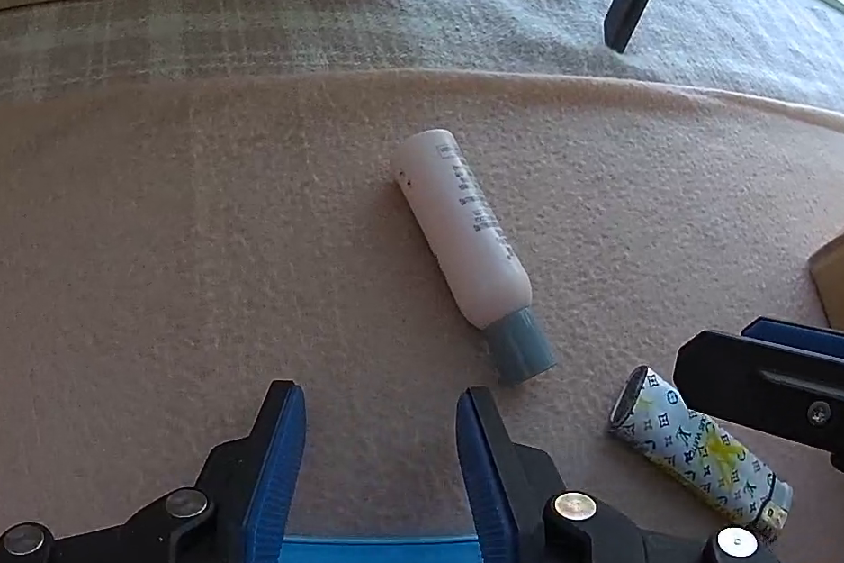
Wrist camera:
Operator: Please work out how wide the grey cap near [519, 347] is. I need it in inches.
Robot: About 0.6 inches
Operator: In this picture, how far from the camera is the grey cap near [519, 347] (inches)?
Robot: About 5.3 inches
